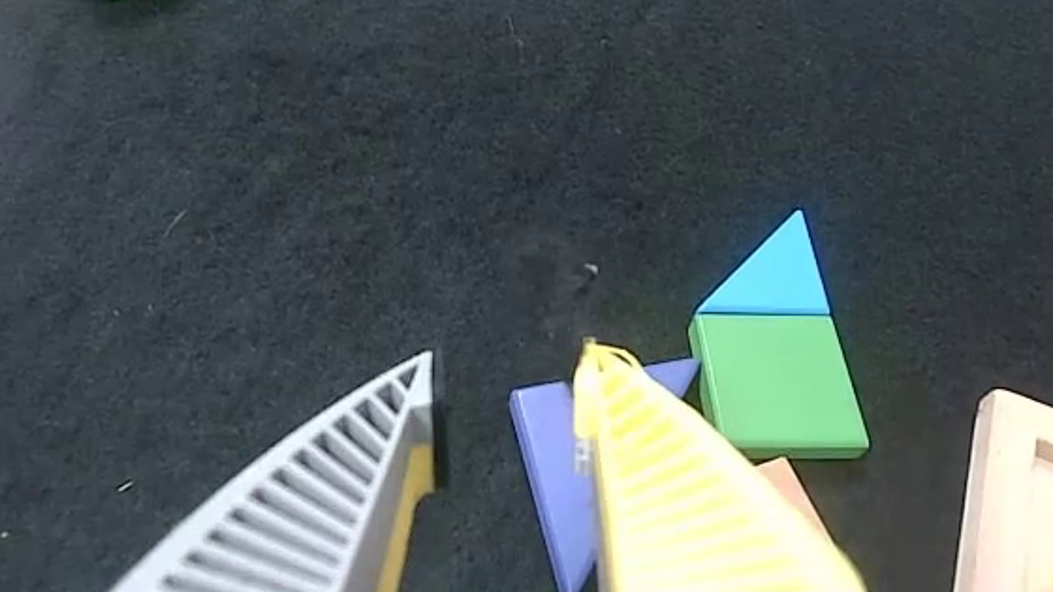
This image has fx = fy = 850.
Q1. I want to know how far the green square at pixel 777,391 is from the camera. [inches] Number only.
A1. 7.7

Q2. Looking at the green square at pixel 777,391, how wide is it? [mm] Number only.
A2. 35

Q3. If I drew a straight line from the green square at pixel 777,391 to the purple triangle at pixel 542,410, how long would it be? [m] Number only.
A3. 0.054

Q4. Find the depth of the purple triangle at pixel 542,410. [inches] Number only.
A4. 7.4

